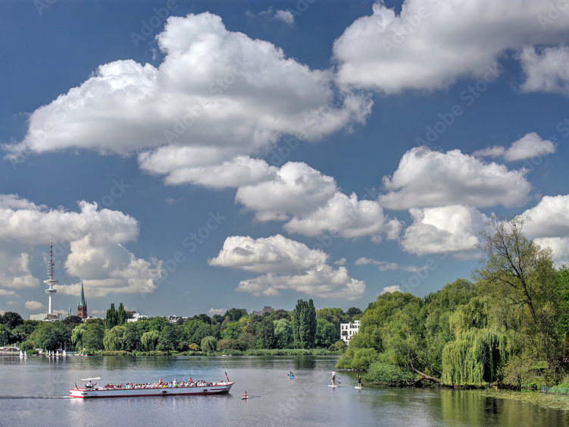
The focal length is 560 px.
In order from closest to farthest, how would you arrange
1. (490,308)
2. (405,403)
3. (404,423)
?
(404,423)
(405,403)
(490,308)

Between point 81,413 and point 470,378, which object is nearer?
point 81,413

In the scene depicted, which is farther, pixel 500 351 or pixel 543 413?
pixel 500 351

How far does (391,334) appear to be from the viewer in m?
72.0

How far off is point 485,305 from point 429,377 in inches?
382

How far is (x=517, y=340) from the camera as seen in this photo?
52471 millimetres

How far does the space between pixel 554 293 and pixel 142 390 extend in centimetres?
4151

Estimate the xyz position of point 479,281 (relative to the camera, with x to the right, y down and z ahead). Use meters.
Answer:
(19.27, 6.70, 56.45)

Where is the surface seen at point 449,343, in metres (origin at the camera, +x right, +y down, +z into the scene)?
(15.92, 12.54, 54.80)

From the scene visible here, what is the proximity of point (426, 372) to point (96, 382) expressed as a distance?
1546 inches

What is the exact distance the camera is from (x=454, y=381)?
5371 cm

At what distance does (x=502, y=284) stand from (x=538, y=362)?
7540mm

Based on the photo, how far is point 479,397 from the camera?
49.2 meters

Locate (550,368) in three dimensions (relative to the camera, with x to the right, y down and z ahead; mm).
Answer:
(24370, 14277, 52619)

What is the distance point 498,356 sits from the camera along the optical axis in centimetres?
5333

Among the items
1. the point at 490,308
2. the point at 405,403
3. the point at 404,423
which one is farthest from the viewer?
the point at 490,308

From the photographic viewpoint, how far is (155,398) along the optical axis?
52203mm

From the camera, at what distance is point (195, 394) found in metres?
55.2

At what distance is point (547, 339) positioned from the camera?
169 feet

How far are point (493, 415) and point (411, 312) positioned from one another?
104ft

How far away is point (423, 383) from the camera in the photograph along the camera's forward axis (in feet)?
198

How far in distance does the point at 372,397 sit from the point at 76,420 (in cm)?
2606

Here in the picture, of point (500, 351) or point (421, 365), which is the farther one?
point (421, 365)
